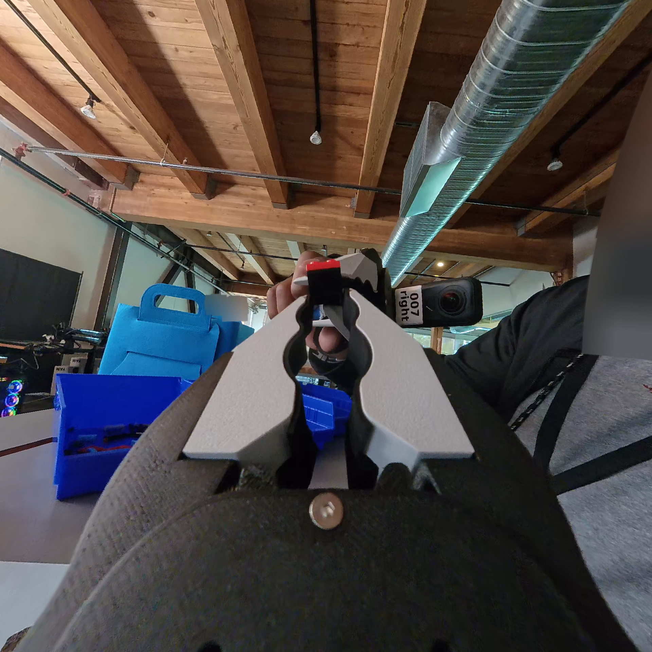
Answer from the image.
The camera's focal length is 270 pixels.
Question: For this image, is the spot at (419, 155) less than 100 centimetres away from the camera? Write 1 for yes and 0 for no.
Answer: 0

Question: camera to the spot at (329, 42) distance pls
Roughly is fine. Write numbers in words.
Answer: Two hundred thirteen centimetres.

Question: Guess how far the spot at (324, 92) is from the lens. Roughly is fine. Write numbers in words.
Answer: Two hundred fifty-four centimetres.

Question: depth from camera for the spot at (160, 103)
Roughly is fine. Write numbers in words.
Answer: Two hundred ninety-one centimetres.

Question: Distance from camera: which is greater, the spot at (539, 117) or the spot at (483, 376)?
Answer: The spot at (539, 117).

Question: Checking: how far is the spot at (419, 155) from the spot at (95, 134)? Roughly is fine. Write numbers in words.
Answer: Four hundred nineteen centimetres.

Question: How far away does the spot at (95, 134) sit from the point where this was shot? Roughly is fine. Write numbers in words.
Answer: Three hundred fifty-six centimetres.

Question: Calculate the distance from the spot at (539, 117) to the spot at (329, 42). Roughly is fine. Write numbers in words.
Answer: One hundred seventy-five centimetres.

